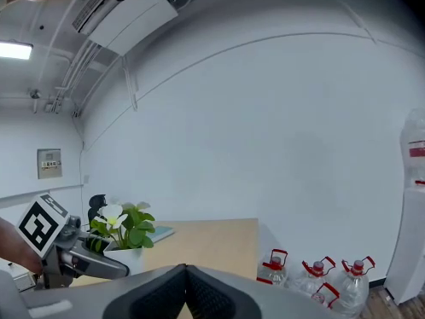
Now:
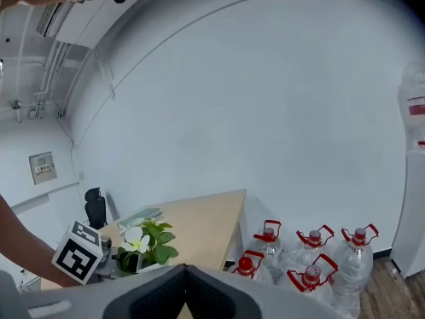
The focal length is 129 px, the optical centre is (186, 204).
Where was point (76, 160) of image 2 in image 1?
[84, 163]
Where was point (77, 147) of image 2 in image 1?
[87, 150]
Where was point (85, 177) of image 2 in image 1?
[91, 181]
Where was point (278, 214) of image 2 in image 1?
[285, 245]
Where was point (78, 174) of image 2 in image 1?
[83, 177]
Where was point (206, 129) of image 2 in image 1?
[227, 156]
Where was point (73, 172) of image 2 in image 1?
[79, 174]
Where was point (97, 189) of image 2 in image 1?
[103, 196]
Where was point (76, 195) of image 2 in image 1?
[78, 198]
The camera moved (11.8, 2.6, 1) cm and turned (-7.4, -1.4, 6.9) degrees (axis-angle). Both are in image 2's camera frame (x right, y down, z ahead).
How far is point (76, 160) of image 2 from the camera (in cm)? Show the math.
In image 1: (84, 163)
Lens distortion: too large to triangulate
Estimated depth ≈ 198.7 cm
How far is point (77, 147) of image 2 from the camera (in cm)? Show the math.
In image 1: (87, 150)
Lens distortion: too large to triangulate
Estimated depth ≈ 186.8 cm
